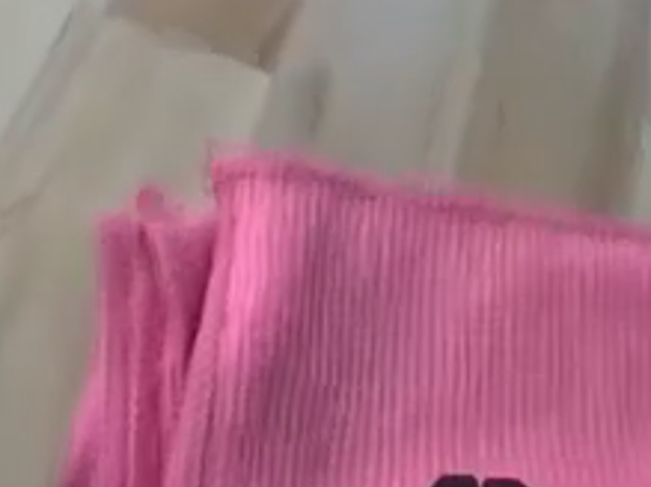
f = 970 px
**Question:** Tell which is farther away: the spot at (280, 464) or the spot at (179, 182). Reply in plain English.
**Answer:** The spot at (179, 182) is the farther one.

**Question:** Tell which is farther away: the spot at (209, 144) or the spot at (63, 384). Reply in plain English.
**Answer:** The spot at (209, 144) is the farther one.

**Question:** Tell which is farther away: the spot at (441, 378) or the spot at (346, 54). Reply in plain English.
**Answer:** The spot at (346, 54) is the farther one.

